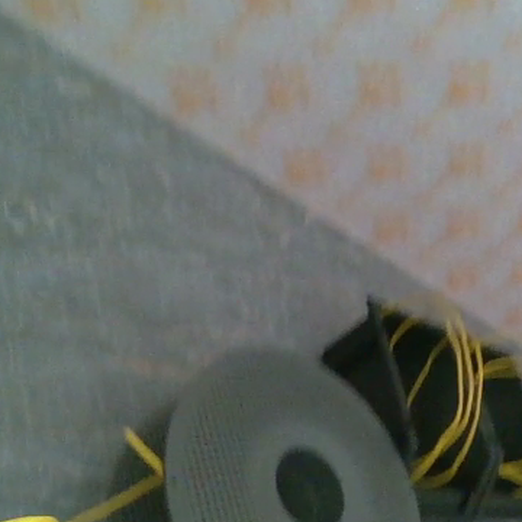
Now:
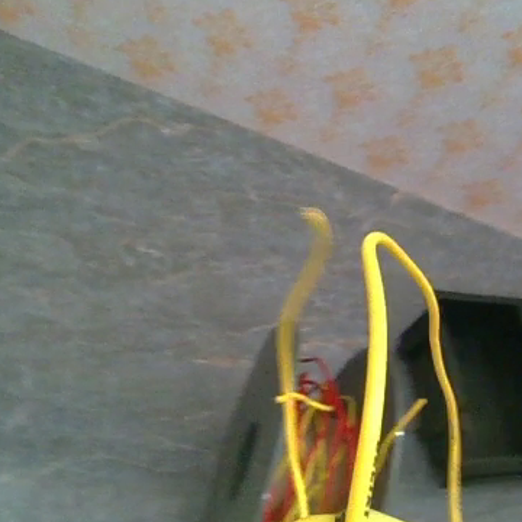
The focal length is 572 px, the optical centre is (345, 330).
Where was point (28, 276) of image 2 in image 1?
out of view
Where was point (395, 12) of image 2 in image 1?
[353, 14]
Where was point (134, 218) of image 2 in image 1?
[22, 173]
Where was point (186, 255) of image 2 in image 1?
[91, 231]
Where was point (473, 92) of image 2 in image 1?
[408, 117]
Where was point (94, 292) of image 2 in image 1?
out of view
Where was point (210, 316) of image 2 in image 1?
[124, 309]
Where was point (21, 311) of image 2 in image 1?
out of view
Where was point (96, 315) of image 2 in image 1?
out of view
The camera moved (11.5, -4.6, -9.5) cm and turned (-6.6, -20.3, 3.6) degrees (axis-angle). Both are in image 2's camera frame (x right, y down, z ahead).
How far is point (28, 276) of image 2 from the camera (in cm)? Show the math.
Match in image 1: out of view, so can't triangulate
Depth ≈ 47.8 cm
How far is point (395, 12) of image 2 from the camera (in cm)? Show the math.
Match in image 1: (353, 14)
Lens distortion: small
Without the rotation = (353, 14) rotated by (6.6, 20.3, -3.6) degrees = (549, -111)
Disparity in x = 549 - 395 = 154 px
Pixels from centre = 549 - 345 = 204 px
Depth = (focal length × move right - pixels from centre × move ahead) / disparity = (572 × 11.5 - 204 × (-9.5)) / 154 = (6578 - (-1938)) / 154 = 8516 / 154 = 55.3 cm
